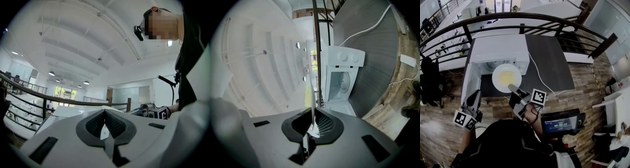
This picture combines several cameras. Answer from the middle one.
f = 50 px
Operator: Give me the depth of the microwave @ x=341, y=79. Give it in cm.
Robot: 53.2 centimeters
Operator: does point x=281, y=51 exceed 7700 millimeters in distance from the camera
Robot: nope
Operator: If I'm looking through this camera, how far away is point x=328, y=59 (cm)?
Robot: 24.7 centimeters
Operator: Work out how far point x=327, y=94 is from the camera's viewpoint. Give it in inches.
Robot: 16.1 inches
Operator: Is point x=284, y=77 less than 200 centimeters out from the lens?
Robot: nope
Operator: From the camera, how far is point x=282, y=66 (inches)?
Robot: 145.2 inches
